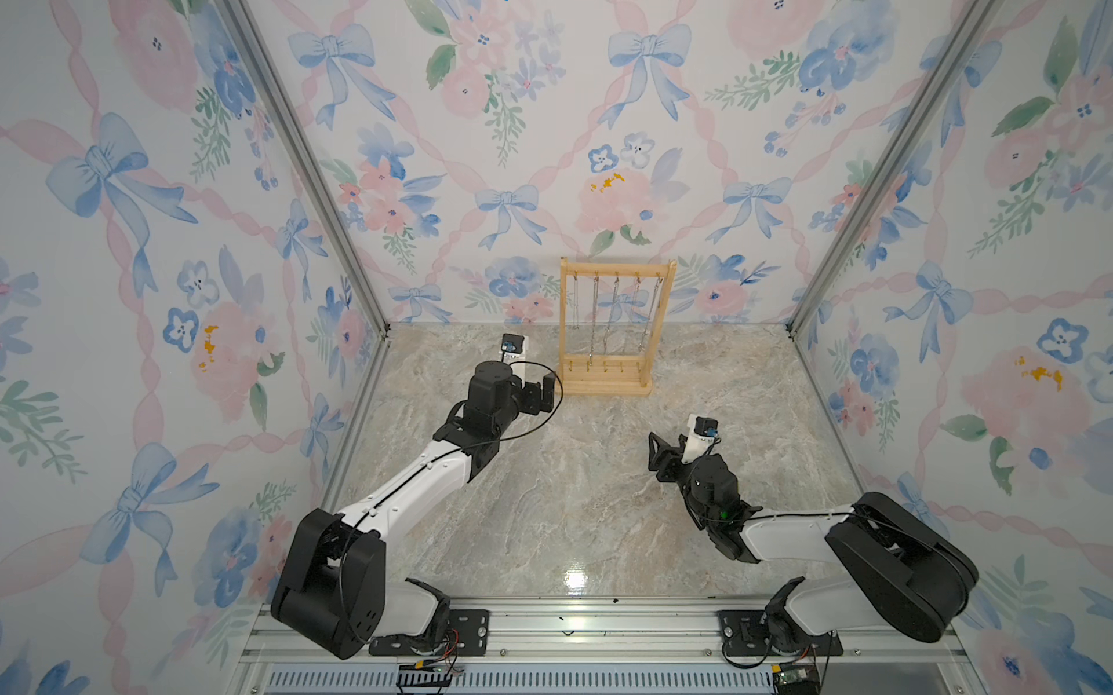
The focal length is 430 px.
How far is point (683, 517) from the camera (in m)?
0.895
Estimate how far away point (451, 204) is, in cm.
99.1
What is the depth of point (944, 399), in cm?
78.1
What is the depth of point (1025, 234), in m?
0.645
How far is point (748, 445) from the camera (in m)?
0.997
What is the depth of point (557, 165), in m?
0.926
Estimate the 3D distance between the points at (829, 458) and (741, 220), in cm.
58.5
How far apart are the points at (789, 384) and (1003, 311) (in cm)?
46.4
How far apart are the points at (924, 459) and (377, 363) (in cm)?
127.0
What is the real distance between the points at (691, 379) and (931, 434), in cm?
48.3
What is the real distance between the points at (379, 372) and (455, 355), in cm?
20.7
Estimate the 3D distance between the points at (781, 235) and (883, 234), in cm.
20.2
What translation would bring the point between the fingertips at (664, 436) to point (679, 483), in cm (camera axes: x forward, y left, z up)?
-11.1, -0.3, -6.9
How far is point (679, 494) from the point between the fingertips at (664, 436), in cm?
13.6
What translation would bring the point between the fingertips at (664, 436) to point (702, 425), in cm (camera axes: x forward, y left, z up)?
-13.2, -3.7, 3.9
